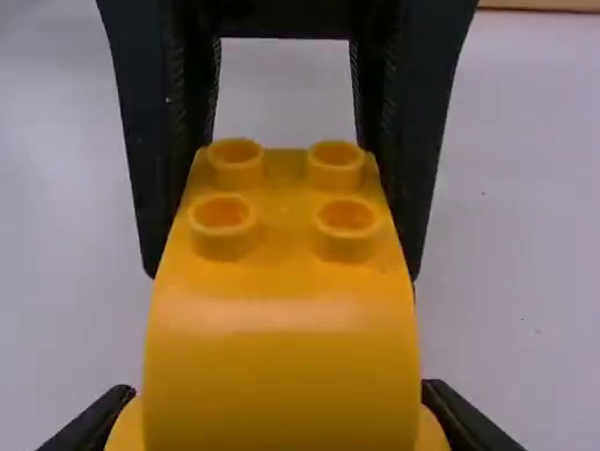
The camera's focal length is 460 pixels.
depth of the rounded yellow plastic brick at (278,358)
0.053 m
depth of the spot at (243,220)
0.063 m
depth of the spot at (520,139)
0.215 m
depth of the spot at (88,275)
0.141 m
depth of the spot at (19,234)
0.153 m
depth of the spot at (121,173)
0.184 m
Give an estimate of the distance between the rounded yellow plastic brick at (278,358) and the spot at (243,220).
0.020 m
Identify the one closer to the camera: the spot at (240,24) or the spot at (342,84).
The spot at (240,24)
